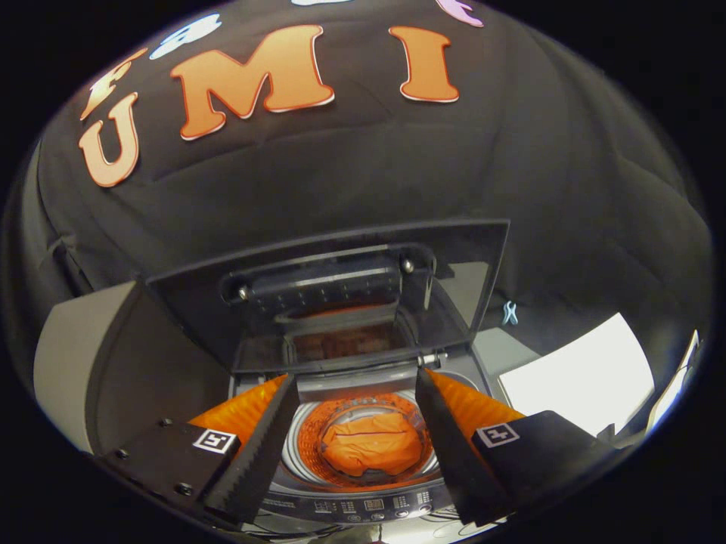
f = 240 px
Operator: In terms of depth, which comes first from the camera: point (x=347, y=199) or the washing machine lid at (x=470, y=279)?
Robot: washing machine lid at (x=470, y=279)
Operator: Which one is deeper in the image, point (x=329, y=100) or point (x=496, y=339)?
Robot: point (x=496, y=339)
Operator: How far from the camera would you say point (x=479, y=167) is? (Unit: centimeters) Number only.
Robot: 59.2
Operator: Give me the range from the camera to point (x=246, y=221). (Unit: centimeters) Number only.
Robot: 56.7
